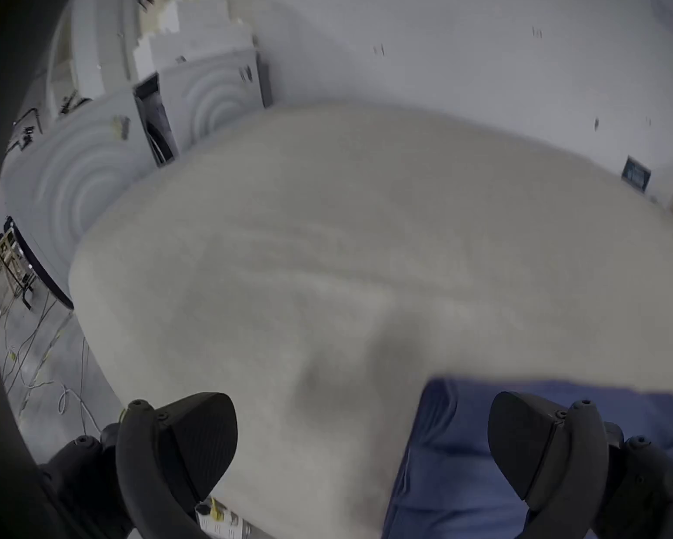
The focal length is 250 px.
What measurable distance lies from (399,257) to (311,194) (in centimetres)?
19.1

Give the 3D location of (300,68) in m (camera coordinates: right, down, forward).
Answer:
(-0.219, -1.050, 1.009)

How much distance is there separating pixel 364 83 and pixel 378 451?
1.285 m

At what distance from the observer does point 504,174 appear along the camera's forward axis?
16.58 inches

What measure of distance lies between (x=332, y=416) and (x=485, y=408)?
13.1 cm

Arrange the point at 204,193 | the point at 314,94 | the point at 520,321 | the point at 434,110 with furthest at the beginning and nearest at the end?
the point at 314,94
the point at 434,110
the point at 204,193
the point at 520,321

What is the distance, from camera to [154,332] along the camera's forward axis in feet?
0.794

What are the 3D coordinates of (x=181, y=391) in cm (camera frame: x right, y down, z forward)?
(-15.6, 11.7, 19.5)

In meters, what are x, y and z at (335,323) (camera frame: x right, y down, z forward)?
(-0.002, 0.052, 0.234)

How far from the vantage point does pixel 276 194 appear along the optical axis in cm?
39.8

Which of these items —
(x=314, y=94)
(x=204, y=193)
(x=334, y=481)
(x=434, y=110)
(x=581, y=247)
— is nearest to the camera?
(x=334, y=481)

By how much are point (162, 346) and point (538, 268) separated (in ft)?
1.557

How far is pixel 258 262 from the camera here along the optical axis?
0.978 feet

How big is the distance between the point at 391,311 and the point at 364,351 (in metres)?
0.050

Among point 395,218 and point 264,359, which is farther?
point 395,218

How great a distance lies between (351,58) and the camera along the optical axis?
2.865 feet

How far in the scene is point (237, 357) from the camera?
218 mm

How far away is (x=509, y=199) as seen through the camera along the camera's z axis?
1.167 feet

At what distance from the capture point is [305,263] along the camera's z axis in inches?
11.39

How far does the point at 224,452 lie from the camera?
0.067 meters

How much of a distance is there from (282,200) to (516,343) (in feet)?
1.229

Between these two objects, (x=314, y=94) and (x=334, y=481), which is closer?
(x=334, y=481)

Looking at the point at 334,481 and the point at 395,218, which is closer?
the point at 334,481
